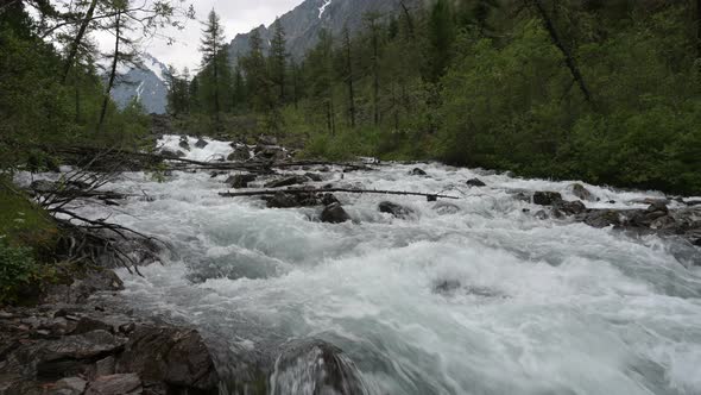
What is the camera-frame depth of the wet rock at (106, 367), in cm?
367.7
